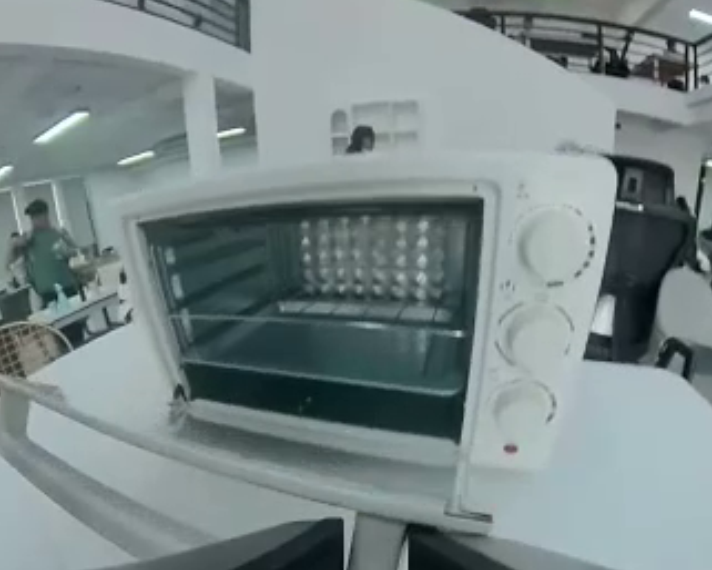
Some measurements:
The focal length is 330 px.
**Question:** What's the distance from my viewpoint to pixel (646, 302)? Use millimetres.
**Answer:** 1069mm

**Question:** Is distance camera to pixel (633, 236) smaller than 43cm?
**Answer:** no

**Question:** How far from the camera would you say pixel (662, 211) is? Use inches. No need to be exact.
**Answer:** 36in

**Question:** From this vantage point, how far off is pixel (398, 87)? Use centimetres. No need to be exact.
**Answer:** 330cm

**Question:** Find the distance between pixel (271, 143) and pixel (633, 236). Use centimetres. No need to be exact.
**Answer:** 359cm

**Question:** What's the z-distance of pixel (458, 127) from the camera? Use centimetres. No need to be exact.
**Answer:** 332cm

